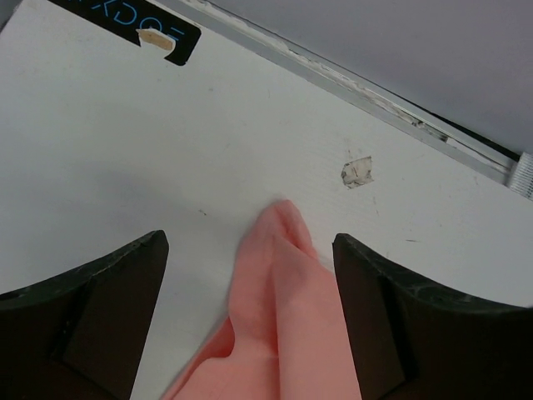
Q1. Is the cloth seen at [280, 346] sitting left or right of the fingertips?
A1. Right

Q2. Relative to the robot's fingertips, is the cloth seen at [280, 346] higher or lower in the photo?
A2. Lower

